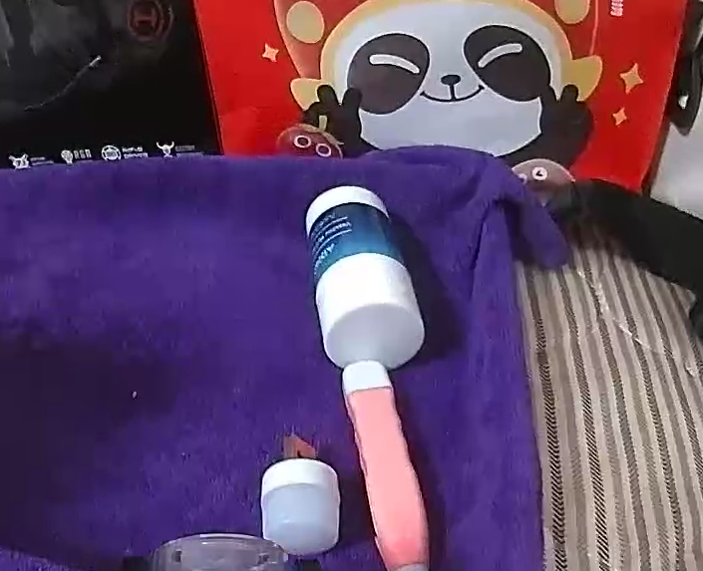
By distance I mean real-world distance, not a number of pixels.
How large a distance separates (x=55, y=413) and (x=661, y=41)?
0.315m

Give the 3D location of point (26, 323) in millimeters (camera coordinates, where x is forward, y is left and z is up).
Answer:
(248, 145, -13)

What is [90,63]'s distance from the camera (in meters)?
0.297

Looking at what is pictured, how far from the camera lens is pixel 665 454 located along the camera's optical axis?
0.680 ft

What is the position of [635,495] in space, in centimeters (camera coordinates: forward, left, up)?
(19.4, -10.5, -6.8)

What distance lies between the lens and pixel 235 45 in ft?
0.911

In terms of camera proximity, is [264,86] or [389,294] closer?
[389,294]

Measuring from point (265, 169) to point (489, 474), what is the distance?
6.75 inches

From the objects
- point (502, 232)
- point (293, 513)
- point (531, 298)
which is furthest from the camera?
point (531, 298)

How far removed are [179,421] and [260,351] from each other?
43 millimetres

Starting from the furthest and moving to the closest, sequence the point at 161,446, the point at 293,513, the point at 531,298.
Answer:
the point at 531,298, the point at 161,446, the point at 293,513

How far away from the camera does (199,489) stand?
0.187 m

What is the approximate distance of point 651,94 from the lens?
0.270 meters

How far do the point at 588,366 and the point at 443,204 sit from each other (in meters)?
0.092

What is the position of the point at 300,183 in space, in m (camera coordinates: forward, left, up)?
(0.277, 0.022, 0.047)

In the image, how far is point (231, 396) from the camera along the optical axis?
0.217m

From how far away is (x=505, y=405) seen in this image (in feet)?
0.596

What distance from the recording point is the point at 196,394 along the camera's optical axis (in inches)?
8.59

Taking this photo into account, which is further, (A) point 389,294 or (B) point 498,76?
(B) point 498,76

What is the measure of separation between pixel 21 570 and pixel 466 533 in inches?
4.95

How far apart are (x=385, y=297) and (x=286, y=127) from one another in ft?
0.429

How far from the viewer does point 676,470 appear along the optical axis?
7.95 inches

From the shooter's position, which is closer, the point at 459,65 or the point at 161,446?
the point at 161,446
